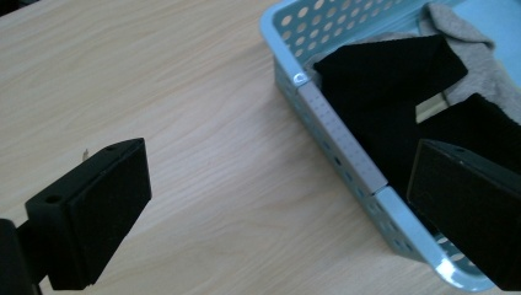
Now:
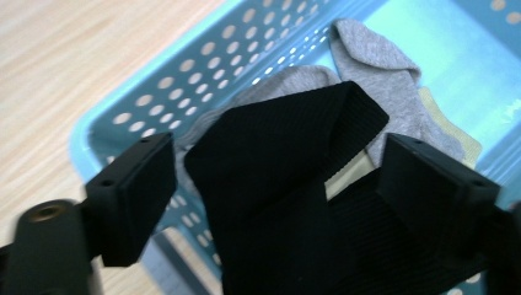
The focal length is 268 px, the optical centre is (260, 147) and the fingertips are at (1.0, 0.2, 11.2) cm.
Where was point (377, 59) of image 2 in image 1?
[459, 33]
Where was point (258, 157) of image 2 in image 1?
[371, 71]
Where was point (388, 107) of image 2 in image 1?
[467, 65]
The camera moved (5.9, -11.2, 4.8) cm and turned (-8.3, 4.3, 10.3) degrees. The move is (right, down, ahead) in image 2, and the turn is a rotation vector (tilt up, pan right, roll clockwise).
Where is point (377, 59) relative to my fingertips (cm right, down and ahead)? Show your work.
Match in image 1: (459, 33)
Lens distortion: small
With the camera's turn undone = (459, 33) rotated by (8.3, -4.3, -10.3) degrees = (417, -43)
Disparity in y = -43 − 59 = -102 px
Pixels from centre = -43 − 147 = -190 px
Depth = (focal length × move down − pixels from centre × move ahead) ÷ disparity = (268 × (-11.2) − (-190) × 4.8) ÷ (-102) = (-3001.6 − (-912)) ÷ (-102) = -2089.6 ÷ (-102) = 20.5 cm
Right of the camera = (x − centre x) × depth ÷ focal length = (377 − 260) × 20.5 ÷ 268 = 8.9 cm
Down from the camera = (y − centre y) × depth ÷ focal length = (59 − 147) × 20.5 ÷ 268 = -6.7 cm
From the fingertips = (right, down, depth) − fingertips = (8.9, -6.7, 20.5) − (1.0, 0.2, 11.2) = (7.9, -6.9, 9.3) cm
Between the fingers? no
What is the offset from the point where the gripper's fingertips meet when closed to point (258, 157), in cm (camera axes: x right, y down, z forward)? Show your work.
Match in image 1: (371, 71)
Lens distortion: small
With the camera's turn undone = (371, 71) rotated by (8.3, -4.3, -10.3) degrees = (335, 12)
Disparity in y = 12 − 157 = -145 px
Pixels from centre = 12 − 147 = -135 px
Depth = (focal length × move down − pixels from centre × move ahead) ÷ disparity = (268 × (-11.2) − (-135) × 4.8) ÷ (-145) = (-3001.6 − (-648)) ÷ (-145) = -2353.6 ÷ (-145) = 16.2 cm
Right of the camera = (x − centre x) × depth ÷ focal length = (258 − 260) × 16.2 ÷ 268 = -0.1 cm
Down from the camera = (y − centre y) × depth ÷ focal length = (157 − 147) × 16.2 ÷ 268 = 0.6 cm
From the fingertips = (right, down, depth) − fingertips = (-0.1, 0.6, 16.2) − (1.0, 0.2, 11.2) = (-1.1, 0.4, 5.0) cm
Between the fingers? no
